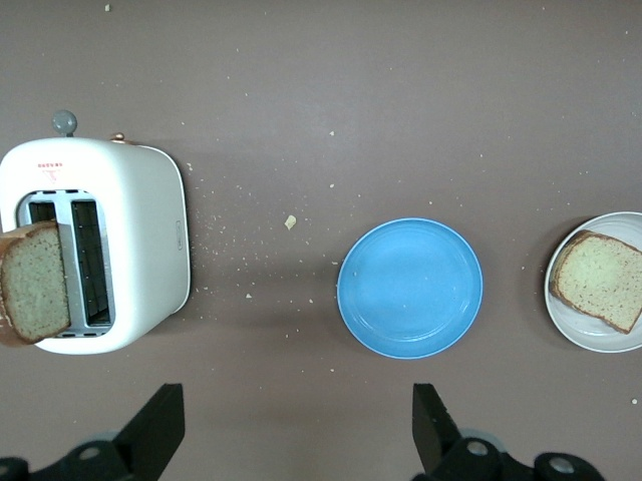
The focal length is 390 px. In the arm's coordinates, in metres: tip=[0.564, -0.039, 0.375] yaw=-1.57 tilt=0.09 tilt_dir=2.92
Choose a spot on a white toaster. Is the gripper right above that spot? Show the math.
White toaster: at (114, 195)
Going straight down, the gripper lands at: (322, 241)
Error right in the image ≈ -0.197 m
Error up in the image ≈ 0.074 m
Image right, in the arm's axes = (cos(yaw), sin(yaw)) = (cos(-1.57), sin(-1.57)) = (0.001, -1.000)
Image up, in the arm's axes = (-sin(yaw), cos(yaw)) = (1.000, 0.001)
Move = error right * image right + error up * image up = -0.197 * (0.001, -1.000) + 0.074 * (1.000, 0.001) = (0.074, 0.197) m
Target = tip + move = (0.564, -0.039) + (0.074, 0.197) = (0.638, 0.158) m
Length of the move = sqrt(0.074^2 + 0.197^2) = 0.210 m
Lined up (within 0.02 m)? 0.210 >= 0.02, so no
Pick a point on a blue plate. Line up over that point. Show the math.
Blue plate: at (408, 288)
Going straight down, the gripper lands at: (322, 241)
Error right in the image ≈ 0.120 m
Error up in the image ≈ -0.068 m
Image right, in the arm's axes = (cos(yaw), sin(yaw)) = (cos(-1.57), sin(-1.57)) = (0.001, -1.000)
Image up, in the arm's axes = (-sin(yaw), cos(yaw)) = (1.000, 0.001)
Move = error right * image right + error up * image up = 0.120 * (0.001, -1.000) + (-0.068) * (1.000, 0.001) = (-0.068, -0.120) m
Target = tip + move = (0.564, -0.039) + (-0.068, -0.120) = (0.496, -0.159) m
Length of the move = sqrt((-0.068)^2 + (-0.120)^2) = 0.138 m
Already lined up (within 0.02 m)? 0.138 >= 0.02, so no
